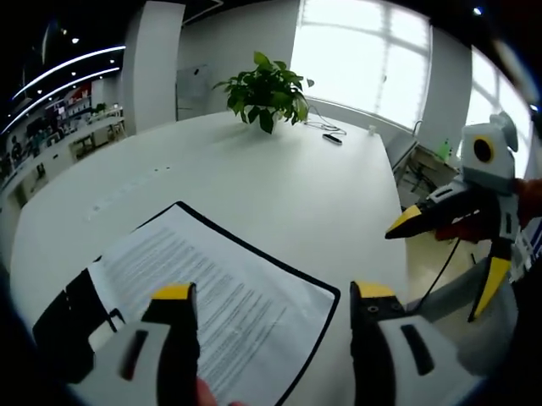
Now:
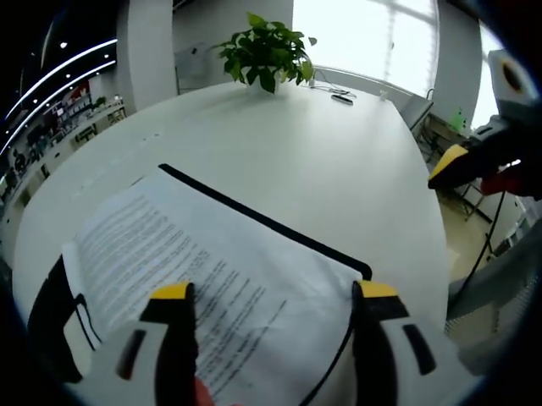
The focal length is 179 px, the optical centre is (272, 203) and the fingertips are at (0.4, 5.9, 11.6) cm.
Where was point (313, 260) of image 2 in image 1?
[301, 286]
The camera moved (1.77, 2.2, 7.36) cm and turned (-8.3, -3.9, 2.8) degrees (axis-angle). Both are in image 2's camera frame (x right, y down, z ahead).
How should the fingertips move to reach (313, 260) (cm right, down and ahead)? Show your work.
Same point in image 1: (301, 286)
Lens distortion: small
With the camera's turn undone = (301, 286) rotated by (8.3, 3.9, -2.8) degrees = (315, 255)
Parallax in y = 255 - 260 = -5 px, too small to triangulate
Depth by eye ≈ 13.4 cm
Right of the camera ≈ 3.2 cm
Down from the camera ≈ 4.5 cm
Offset = (right, down, depth) - fingertips = (3.2, 4.5, 13.4) - (0.4, 5.9, 11.6) = (2.8, -1.4, 1.8) cm
Between the fingers? no
